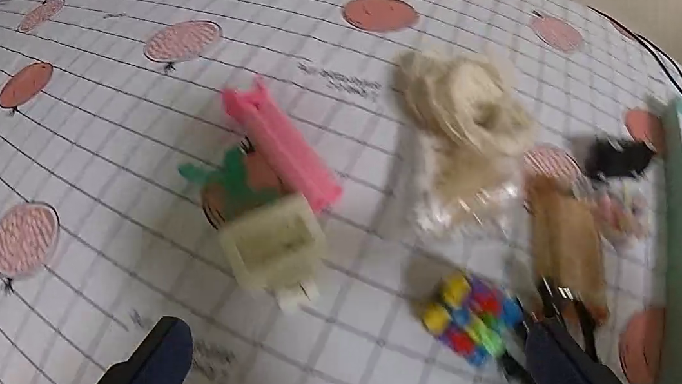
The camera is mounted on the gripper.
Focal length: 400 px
### How wide is the pink plastic clip at (282, 145) from the gripper's point of view?
2.7 centimeters, roughly.

